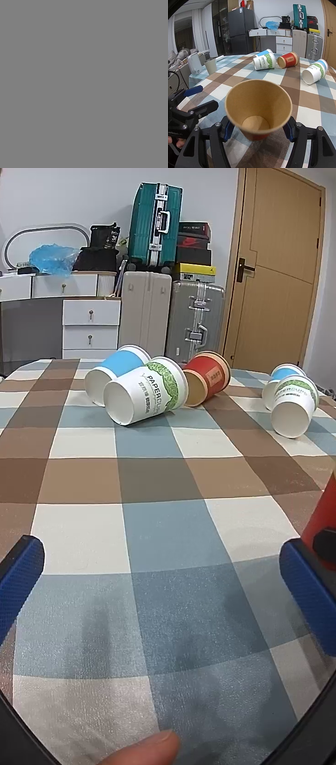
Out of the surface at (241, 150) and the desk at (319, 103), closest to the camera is the surface at (241, 150).
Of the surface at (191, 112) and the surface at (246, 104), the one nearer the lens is the surface at (191, 112).
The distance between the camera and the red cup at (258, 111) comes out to 140 mm.
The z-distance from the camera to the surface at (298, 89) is 209 mm.
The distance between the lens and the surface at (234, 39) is 1855 mm.
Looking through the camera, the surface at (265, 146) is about 103 mm away.
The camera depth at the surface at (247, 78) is 293 mm.
